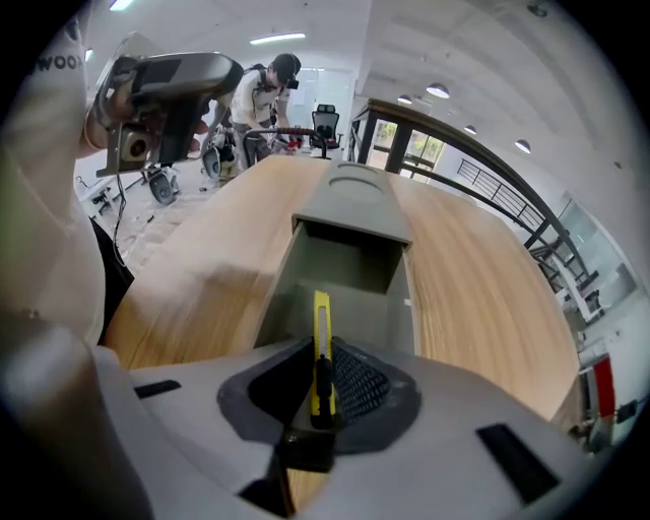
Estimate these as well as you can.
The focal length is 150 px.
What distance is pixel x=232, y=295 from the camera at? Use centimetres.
15 centimetres
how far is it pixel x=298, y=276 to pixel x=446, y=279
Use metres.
0.23 metres
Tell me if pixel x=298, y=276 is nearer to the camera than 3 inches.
no
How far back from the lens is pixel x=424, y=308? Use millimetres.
172 millimetres
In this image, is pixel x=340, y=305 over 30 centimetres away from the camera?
no
